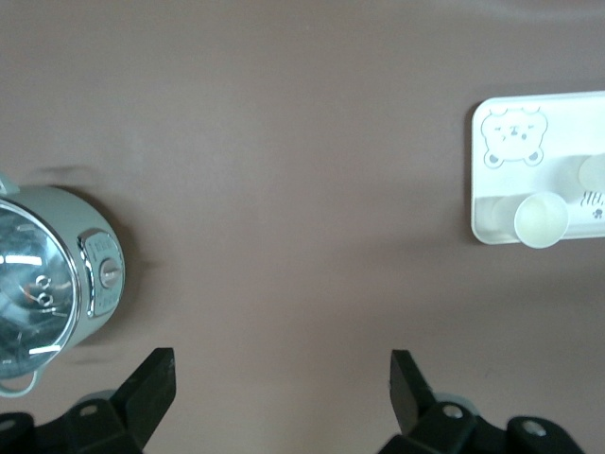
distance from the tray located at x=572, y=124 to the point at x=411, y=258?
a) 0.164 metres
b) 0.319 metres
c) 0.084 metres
b)
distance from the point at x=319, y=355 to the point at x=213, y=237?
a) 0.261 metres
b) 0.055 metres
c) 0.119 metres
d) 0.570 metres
a)
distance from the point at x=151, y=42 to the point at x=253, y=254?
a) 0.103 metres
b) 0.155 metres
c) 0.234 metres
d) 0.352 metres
d)
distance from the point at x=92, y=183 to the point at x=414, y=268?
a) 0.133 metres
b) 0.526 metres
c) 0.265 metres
b)
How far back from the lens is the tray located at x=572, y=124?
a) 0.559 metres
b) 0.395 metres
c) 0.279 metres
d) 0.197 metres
a)
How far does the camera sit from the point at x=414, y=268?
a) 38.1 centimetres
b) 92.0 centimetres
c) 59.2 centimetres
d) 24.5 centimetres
c)
